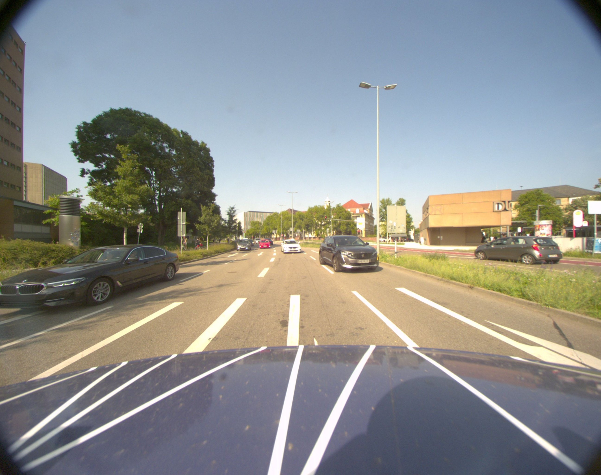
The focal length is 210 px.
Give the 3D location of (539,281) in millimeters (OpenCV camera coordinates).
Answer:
(6932, 1214, 6145)

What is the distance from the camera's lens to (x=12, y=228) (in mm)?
18110

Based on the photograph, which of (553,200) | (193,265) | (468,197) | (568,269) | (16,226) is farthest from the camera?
(553,200)

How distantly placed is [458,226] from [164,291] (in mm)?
35248

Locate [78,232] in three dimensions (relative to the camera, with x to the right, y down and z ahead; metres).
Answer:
(-14.79, -0.47, 14.00)

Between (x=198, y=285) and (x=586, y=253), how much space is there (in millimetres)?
21390

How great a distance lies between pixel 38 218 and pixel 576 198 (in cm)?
13760

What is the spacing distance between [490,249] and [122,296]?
18.0 meters

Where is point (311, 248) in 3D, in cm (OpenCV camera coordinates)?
(142, 124, 3155)

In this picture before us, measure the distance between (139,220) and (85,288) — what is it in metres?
6.71

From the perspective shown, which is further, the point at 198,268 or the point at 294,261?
the point at 294,261

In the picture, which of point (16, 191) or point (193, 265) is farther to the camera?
point (16, 191)

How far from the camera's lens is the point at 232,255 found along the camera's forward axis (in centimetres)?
2222

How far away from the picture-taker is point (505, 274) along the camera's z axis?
7408 mm

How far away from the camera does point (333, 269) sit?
970cm

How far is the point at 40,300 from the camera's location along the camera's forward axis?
4492 millimetres

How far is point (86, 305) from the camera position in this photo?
16.1 feet

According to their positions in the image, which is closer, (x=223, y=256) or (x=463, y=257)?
(x=463, y=257)

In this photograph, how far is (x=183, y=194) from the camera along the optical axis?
33.4 meters

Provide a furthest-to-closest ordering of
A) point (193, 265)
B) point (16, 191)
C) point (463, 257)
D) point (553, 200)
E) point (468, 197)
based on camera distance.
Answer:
point (553, 200) > point (16, 191) > point (468, 197) > point (463, 257) > point (193, 265)

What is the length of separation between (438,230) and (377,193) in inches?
1009

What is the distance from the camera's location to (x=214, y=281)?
8613 millimetres

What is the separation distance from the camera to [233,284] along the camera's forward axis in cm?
783
